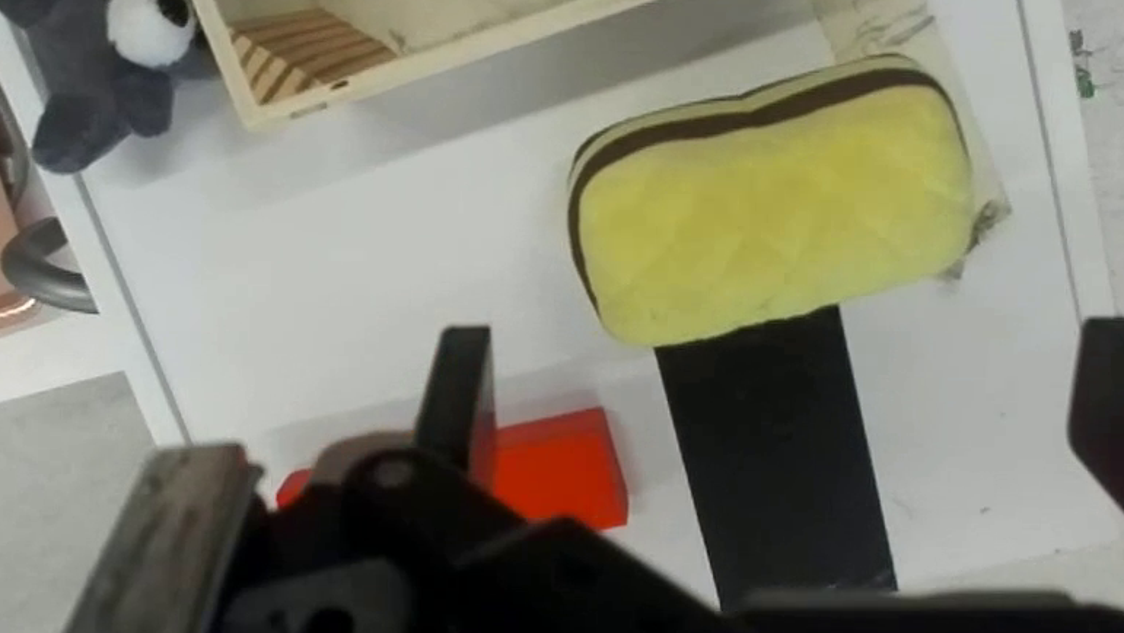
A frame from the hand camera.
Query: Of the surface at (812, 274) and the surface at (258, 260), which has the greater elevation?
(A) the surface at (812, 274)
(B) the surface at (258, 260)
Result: A
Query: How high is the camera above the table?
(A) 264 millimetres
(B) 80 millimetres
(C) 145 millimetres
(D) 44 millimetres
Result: A
